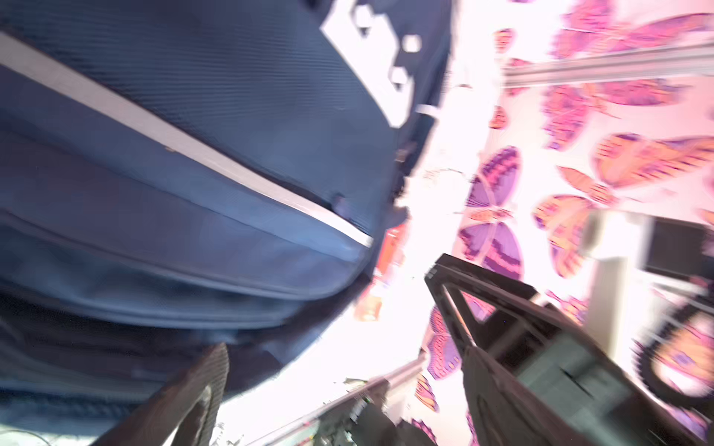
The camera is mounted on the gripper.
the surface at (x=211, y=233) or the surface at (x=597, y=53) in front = surface at (x=211, y=233)
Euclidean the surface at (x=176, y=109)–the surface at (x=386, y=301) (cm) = 41.6
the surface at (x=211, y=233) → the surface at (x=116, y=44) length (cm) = 7.9
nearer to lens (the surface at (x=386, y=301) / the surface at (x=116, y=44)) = surface at (x=116, y=44)
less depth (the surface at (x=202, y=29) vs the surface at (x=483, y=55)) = surface at (x=202, y=29)
